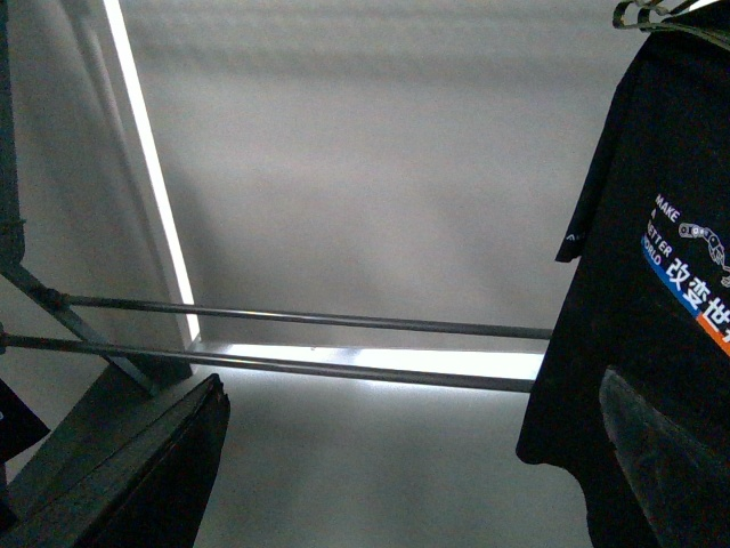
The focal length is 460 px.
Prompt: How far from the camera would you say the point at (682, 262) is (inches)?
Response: 20.3 in.

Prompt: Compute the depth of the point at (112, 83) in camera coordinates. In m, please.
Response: 1.277 m.

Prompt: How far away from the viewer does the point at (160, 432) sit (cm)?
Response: 7.9 cm.

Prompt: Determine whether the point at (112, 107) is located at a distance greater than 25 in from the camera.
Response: Yes.

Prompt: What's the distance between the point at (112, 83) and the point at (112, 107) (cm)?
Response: 6.8 cm.

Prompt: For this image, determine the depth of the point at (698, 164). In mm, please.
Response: 485 mm.

